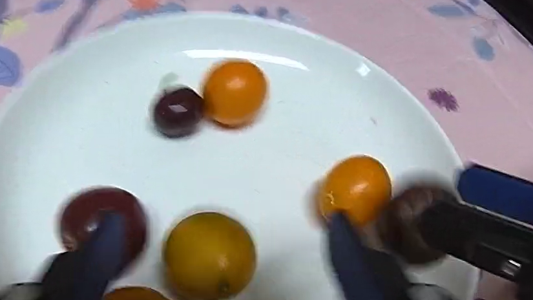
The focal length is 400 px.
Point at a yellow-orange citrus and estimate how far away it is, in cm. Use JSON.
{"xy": [210, 259], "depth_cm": 14.5}
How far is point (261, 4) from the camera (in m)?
0.34
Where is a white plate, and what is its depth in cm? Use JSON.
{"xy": [113, 81], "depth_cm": 23.8}
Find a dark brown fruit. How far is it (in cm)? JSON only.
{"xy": [407, 224], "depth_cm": 15.0}
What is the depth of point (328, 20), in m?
0.34
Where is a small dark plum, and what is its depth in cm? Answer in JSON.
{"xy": [177, 112], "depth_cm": 21.4}
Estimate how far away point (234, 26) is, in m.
0.27
